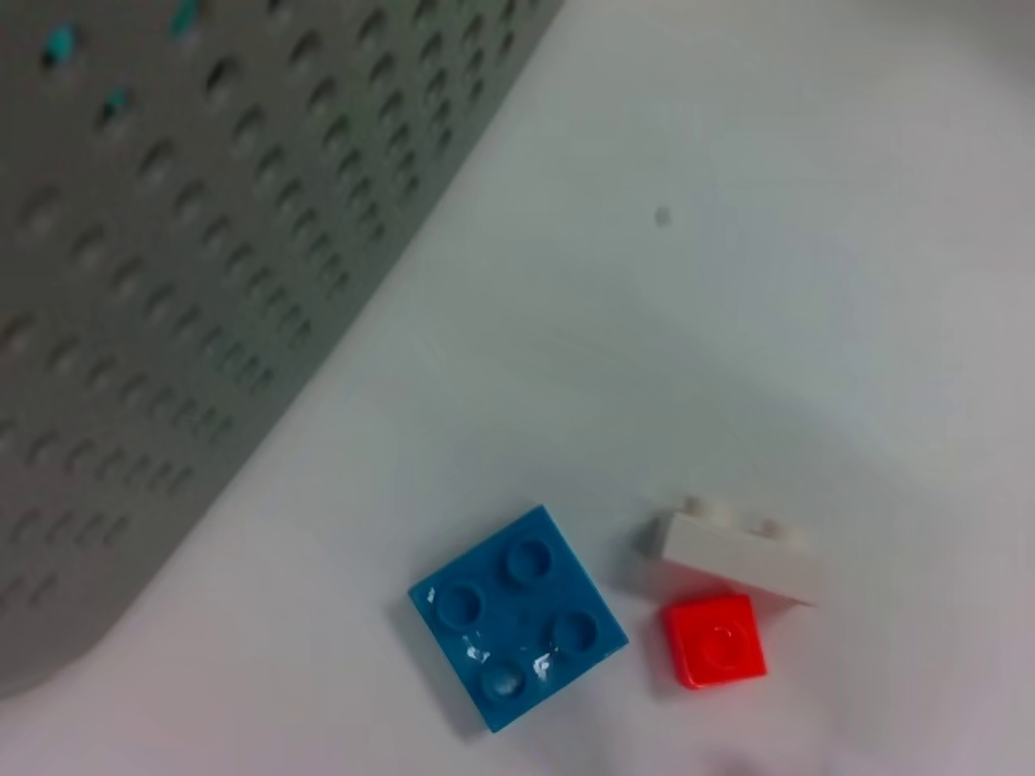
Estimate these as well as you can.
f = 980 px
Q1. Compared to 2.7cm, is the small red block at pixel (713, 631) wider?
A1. No.

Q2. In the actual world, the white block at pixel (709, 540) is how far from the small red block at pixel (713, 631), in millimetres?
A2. About 18mm, straight-line.

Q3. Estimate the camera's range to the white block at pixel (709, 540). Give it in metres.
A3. Depth: 0.186m.

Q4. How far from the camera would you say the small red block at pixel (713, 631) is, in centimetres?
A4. Roughly 18.9cm.

